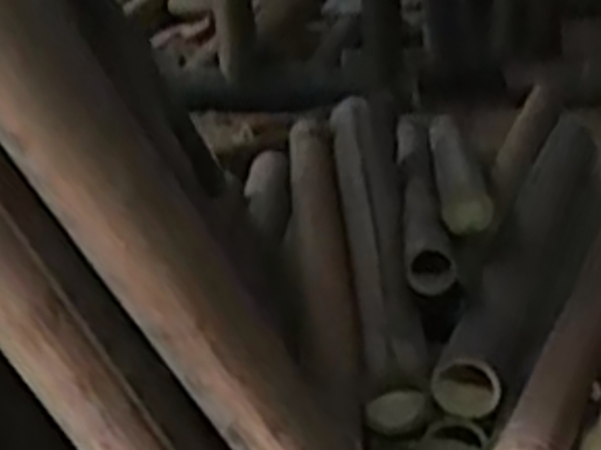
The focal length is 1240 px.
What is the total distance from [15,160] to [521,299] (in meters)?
0.662

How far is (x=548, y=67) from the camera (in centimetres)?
211.6

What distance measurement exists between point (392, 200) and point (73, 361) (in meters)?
0.608

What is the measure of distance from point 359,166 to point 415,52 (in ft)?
2.351

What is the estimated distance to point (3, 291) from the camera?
0.734m

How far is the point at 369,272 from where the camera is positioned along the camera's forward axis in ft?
4.017

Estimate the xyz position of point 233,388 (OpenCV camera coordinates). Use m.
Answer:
(-0.043, 0.104, 0.794)

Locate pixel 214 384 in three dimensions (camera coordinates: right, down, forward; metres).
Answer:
(-0.055, 0.102, 0.797)

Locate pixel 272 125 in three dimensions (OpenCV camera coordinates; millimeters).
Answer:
(-41, -147, 1846)

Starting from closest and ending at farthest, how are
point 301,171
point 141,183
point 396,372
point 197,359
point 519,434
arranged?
point 141,183
point 197,359
point 519,434
point 396,372
point 301,171

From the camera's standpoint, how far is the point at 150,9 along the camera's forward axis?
265.3cm

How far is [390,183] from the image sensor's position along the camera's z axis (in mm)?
1368

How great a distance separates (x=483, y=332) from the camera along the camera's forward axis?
4.040 feet

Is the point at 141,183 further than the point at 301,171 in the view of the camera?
No

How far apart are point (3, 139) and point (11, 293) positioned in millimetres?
94

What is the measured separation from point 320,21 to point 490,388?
1.442 metres

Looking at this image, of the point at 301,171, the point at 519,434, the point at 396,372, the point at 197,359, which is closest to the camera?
the point at 197,359

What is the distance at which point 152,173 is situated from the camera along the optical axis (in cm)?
71.8

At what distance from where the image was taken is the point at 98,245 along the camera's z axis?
736 mm

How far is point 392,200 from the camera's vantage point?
1317 mm

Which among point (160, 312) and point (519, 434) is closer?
point (160, 312)

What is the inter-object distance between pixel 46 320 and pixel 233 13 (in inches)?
52.32

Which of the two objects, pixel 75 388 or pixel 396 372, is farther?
pixel 396 372
